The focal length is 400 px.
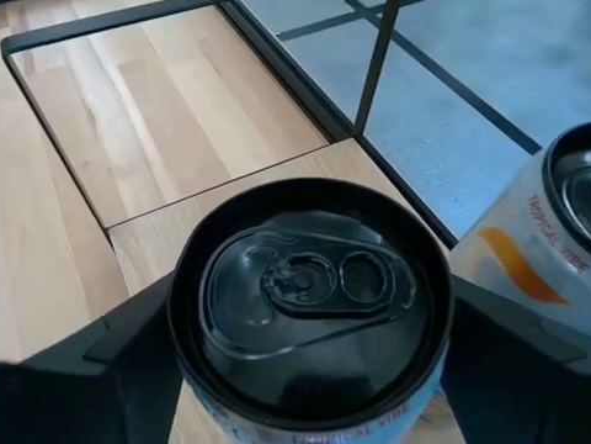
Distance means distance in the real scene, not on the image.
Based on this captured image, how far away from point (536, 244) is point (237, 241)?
7.1 centimetres

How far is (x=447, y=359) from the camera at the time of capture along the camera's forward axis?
8.9cm

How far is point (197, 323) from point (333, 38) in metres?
2.07

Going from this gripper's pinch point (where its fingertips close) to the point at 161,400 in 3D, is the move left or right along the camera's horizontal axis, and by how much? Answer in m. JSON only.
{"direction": "left", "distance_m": 0.028}

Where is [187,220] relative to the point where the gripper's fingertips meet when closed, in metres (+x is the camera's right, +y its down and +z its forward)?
(-0.075, -0.020, 0.157)

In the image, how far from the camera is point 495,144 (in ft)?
5.26

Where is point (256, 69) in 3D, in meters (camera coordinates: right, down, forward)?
(-0.043, -0.166, 0.433)

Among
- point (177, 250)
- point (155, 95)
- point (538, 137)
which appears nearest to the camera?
point (177, 250)

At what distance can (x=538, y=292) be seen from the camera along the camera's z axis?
102 mm

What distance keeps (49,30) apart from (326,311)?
6.30 inches

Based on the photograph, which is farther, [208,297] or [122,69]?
[122,69]

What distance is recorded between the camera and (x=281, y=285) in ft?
0.29

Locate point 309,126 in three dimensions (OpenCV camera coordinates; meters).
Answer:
(0.013, -0.092, 0.389)

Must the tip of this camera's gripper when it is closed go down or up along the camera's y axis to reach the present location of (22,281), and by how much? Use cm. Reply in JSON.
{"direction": "down", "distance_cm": 2.5}

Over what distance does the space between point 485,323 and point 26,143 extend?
40.7 cm

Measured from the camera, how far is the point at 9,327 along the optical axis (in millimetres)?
258

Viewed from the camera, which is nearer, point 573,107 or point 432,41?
point 573,107

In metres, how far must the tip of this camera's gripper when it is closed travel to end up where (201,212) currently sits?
0.18

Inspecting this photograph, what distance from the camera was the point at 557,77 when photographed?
188.4 centimetres

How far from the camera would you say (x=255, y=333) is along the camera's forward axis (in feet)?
0.27

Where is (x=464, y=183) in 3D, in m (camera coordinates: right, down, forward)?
(0.603, -0.139, 1.480)

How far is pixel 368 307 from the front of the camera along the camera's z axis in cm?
8.5

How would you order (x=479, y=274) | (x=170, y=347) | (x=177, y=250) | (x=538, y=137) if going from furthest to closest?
(x=538, y=137) → (x=177, y=250) → (x=479, y=274) → (x=170, y=347)

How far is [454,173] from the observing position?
59.21 inches

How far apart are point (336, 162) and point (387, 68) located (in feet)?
5.59

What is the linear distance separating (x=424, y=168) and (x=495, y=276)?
1.47 meters

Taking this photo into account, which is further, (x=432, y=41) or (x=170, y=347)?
(x=432, y=41)
